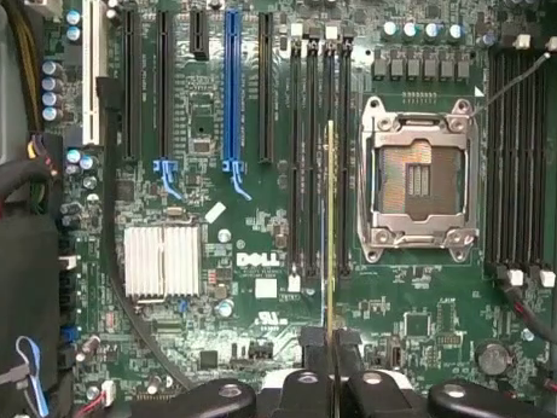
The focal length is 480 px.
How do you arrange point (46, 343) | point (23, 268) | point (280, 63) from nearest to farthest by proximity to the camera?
point (23, 268)
point (46, 343)
point (280, 63)

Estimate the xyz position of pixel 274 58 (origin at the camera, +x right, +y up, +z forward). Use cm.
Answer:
(-0.2, 9.3, 29.1)

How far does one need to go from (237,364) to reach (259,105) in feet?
0.534

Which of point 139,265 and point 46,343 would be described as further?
point 139,265

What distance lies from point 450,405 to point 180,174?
0.232m

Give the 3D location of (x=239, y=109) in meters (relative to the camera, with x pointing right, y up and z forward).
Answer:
(-0.023, 0.061, 0.292)

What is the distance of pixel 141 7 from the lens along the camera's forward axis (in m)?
0.292

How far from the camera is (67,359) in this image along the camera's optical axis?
295 millimetres

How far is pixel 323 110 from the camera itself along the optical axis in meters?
0.292

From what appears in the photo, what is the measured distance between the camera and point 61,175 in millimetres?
293

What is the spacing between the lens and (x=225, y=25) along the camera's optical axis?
28.4 centimetres

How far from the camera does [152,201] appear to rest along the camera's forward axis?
0.299m

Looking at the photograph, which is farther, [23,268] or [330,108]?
[330,108]

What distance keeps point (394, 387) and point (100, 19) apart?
0.266 meters

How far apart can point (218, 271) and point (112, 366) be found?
0.090m

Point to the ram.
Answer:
(331, 227)

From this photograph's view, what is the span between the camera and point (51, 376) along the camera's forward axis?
0.275 metres

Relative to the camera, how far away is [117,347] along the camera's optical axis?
1.003 ft
